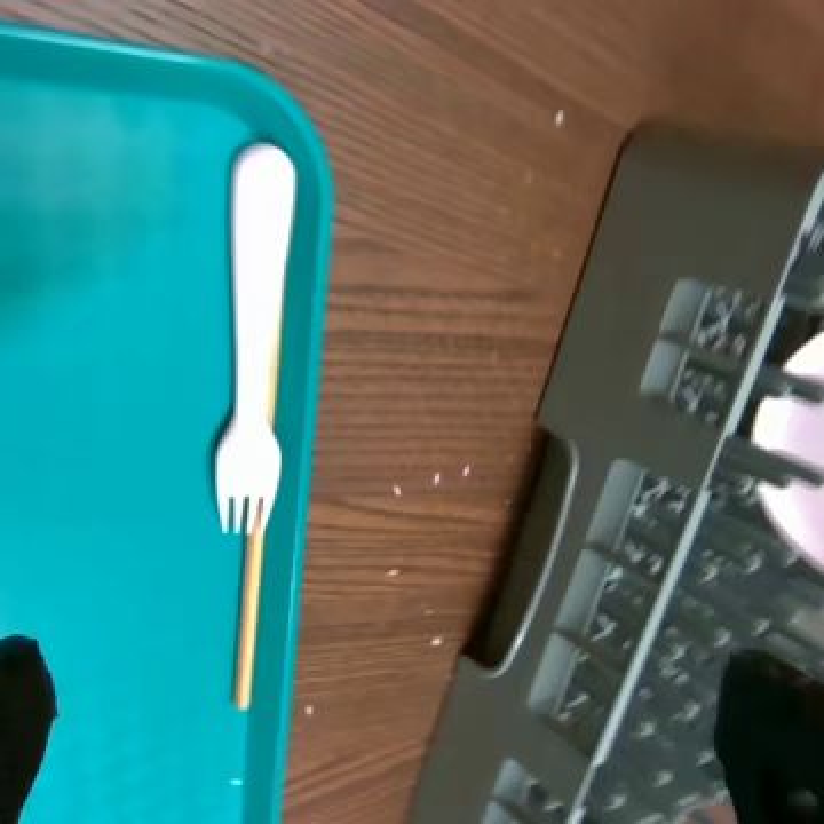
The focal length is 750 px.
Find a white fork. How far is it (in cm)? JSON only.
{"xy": [264, 179], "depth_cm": 26.4}
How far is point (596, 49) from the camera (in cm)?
34.9
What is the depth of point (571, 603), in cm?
40.0
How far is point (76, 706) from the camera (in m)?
0.306
